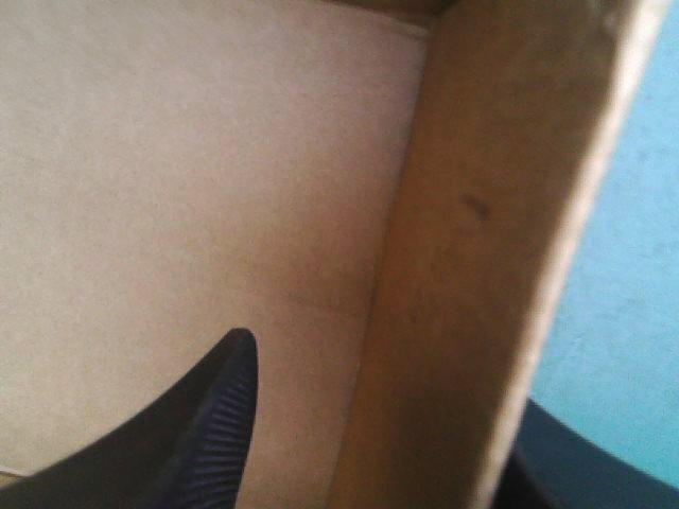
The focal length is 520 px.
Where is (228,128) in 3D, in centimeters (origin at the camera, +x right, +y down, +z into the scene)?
(-3.4, -3.2, 16.4)

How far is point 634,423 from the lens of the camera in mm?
177

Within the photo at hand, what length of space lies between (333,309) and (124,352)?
0.239 ft

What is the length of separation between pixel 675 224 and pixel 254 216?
13.1 cm

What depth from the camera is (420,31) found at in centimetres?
15.6

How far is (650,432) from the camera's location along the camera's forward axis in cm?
17.7

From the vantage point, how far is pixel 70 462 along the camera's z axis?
0.069 metres

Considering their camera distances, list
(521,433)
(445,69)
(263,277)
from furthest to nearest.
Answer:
1. (263,277)
2. (445,69)
3. (521,433)

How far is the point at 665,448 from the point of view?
7.00 inches

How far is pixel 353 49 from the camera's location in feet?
0.518

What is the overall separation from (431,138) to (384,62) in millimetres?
37

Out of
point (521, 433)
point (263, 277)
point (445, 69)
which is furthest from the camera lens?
point (263, 277)

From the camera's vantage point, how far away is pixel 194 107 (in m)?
0.163

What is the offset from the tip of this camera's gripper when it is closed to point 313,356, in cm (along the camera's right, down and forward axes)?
(-1.0, 1.1, 5.4)

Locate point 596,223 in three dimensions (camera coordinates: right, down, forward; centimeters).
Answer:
(8.1, -0.2, 16.5)

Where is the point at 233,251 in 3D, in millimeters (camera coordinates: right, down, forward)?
(-34, 7, 171)

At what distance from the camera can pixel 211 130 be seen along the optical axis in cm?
16.4

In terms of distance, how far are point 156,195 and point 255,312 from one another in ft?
0.162

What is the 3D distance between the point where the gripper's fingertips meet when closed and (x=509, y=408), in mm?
51

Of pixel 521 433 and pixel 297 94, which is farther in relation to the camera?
pixel 297 94

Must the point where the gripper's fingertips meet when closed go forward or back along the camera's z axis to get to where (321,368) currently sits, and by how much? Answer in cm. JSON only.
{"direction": "forward", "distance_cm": 5.4}

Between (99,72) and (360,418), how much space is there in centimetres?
13.3

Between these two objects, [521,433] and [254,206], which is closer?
[521,433]

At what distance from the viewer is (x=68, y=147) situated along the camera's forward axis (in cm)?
16.7

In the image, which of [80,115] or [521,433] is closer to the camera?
[521,433]

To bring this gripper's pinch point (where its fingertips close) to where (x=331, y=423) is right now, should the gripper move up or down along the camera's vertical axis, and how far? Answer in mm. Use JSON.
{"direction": "down", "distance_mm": 34}

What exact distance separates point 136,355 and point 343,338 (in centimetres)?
7.1
